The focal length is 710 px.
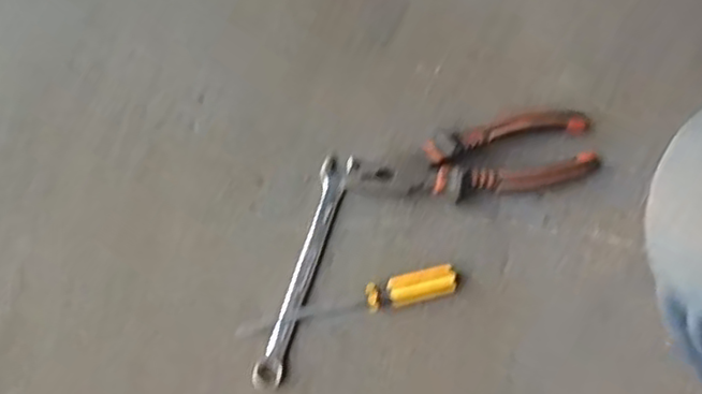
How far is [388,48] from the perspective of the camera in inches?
23.44

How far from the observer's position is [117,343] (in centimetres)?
52.9

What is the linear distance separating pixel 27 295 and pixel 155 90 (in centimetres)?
19.0

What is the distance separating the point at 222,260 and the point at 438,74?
0.232 metres

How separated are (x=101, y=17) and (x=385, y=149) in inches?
10.25

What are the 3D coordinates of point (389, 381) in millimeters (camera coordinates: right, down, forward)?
(28, 137, 534)

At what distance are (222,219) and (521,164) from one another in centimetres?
24.0

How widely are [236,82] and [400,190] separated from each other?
163 millimetres

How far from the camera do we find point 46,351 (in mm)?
525

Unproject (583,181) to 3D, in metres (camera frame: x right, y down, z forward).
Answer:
(0.181, -0.012, 0.569)

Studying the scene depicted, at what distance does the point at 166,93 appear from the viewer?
0.570m

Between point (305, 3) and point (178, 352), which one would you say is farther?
point (305, 3)

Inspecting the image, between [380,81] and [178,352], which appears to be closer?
[178,352]

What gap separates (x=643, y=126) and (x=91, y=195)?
1.453ft

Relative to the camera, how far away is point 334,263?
21.42 inches

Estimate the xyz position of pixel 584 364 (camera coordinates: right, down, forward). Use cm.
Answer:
(17.5, 12.6, 55.0)

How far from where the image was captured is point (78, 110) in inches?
22.15

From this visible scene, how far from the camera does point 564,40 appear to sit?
1.934 ft

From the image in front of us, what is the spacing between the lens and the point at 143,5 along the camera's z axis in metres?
0.582

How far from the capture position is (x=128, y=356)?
52.8cm
